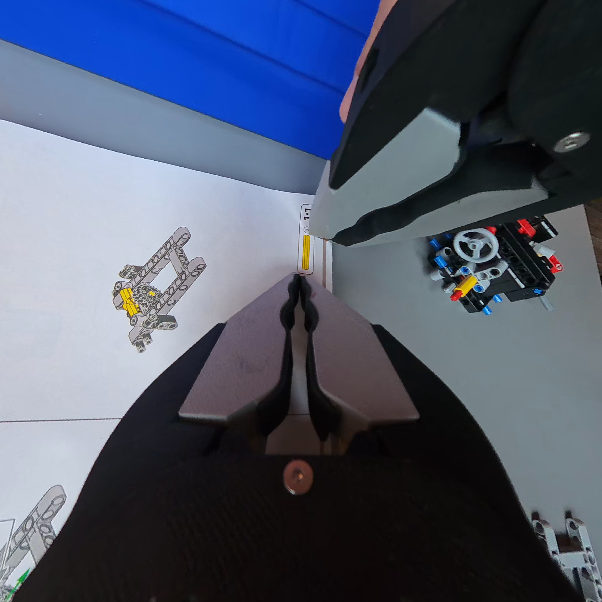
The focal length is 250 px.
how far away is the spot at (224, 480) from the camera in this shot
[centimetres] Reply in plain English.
Close to 4.9 cm.
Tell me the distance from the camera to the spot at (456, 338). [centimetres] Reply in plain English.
The depth is 18.5 cm.
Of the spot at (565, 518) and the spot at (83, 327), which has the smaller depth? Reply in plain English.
The closer one is the spot at (83, 327).
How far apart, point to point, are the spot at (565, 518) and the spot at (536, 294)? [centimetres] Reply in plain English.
My estimate is 16.2 cm.
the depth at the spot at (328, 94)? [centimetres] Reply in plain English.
Its depth is about 13.7 cm.
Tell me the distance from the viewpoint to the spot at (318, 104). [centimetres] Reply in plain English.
Its depth is about 14.4 cm.
